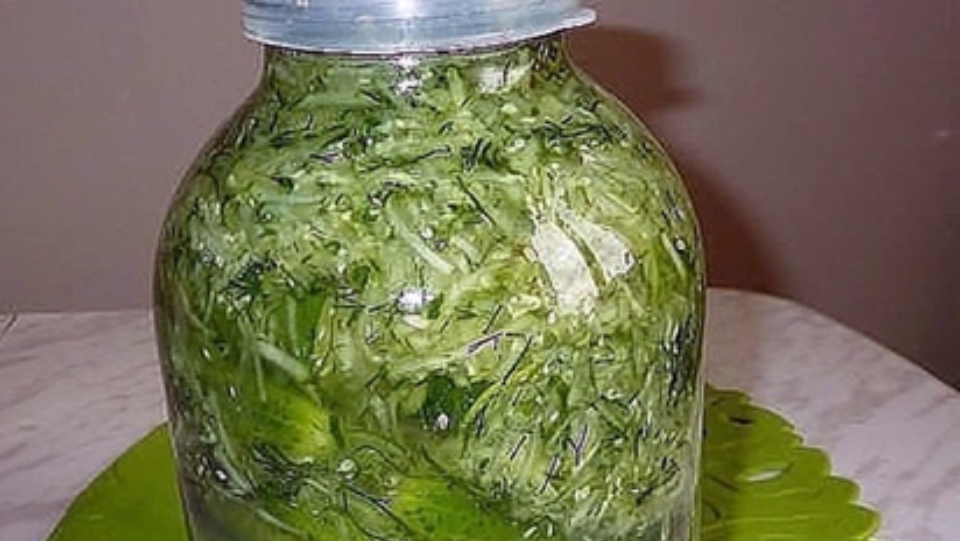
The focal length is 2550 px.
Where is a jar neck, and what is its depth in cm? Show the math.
Position in the image: (415, 71)
Endpoints: (262, 80), (569, 64)
Apparent size = √((569 − 262)² + (80 − 64)²) = 307 px
Actual size ≈ 8.8 cm
Distance from the camera = focal length × actual size ÷ apparent size = 2550 × 8.8 ÷ 307 = 73.1 cm
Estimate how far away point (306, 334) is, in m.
0.71
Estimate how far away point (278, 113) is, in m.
0.74
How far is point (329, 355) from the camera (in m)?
0.71
